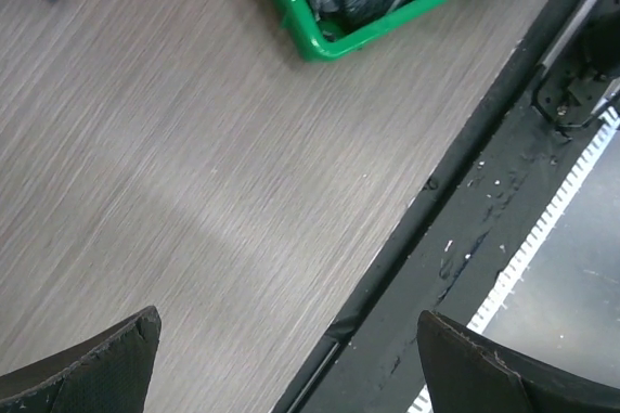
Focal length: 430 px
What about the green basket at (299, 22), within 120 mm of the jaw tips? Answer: nope
